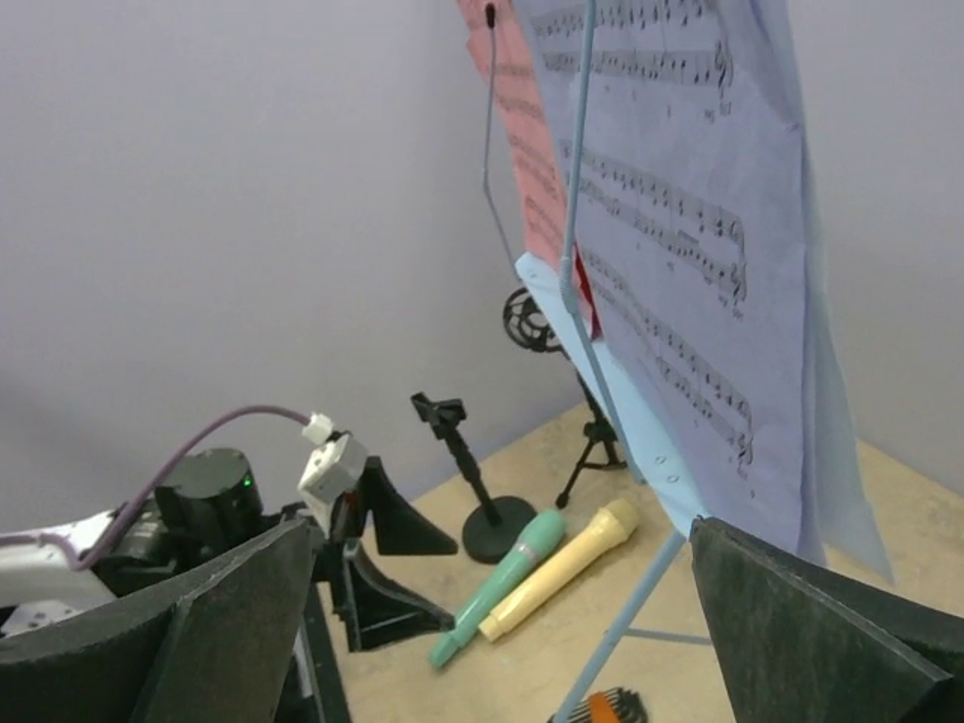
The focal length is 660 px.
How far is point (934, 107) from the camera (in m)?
0.552
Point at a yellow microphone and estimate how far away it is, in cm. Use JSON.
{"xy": [613, 523], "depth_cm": 79.7}
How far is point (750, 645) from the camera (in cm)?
10.9
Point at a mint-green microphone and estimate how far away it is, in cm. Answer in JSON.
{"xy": [546, 527], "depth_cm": 82.9}
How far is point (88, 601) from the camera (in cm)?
54.9
